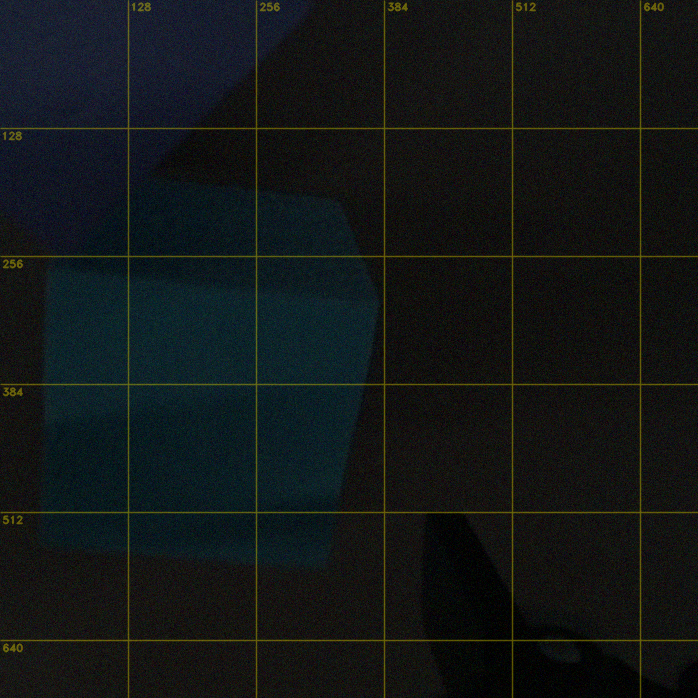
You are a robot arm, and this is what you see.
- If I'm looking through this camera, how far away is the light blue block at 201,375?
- roughly 142 millimeters
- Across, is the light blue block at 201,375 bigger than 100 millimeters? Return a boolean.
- false
